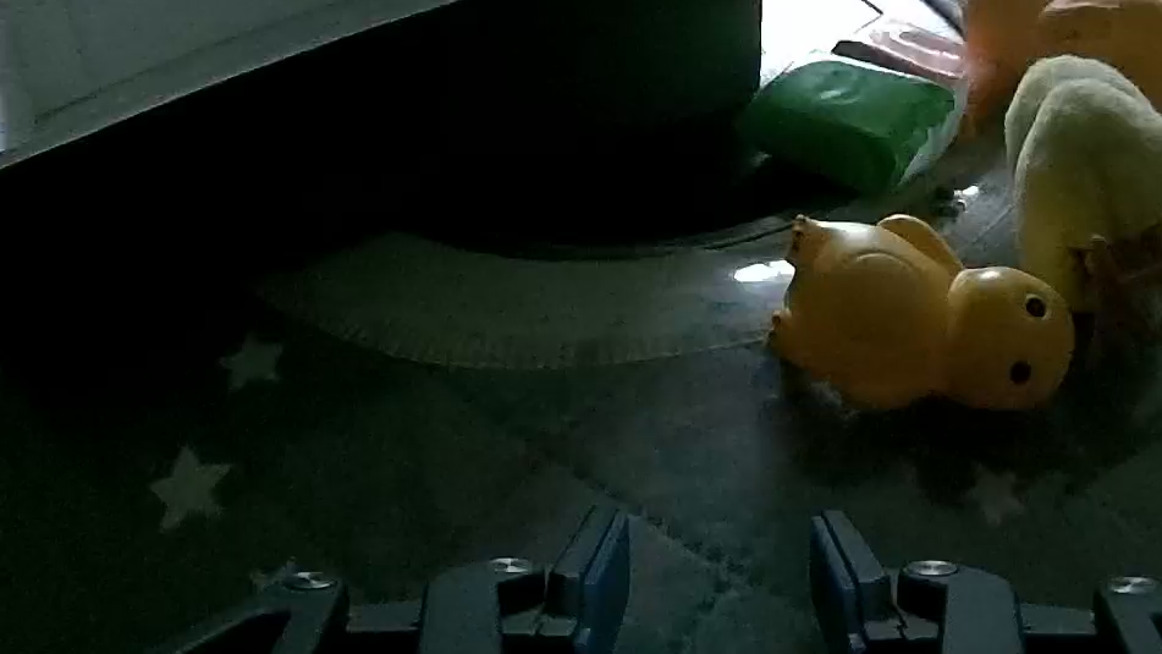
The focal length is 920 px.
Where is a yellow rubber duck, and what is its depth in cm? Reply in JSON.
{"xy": [886, 313], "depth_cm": 18.9}
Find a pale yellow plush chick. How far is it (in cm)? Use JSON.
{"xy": [1117, 203], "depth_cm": 19.5}
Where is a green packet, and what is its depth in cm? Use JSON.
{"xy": [859, 125], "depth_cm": 26.1}
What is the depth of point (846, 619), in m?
0.121
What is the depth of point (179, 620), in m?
0.167
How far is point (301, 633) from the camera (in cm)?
7.9
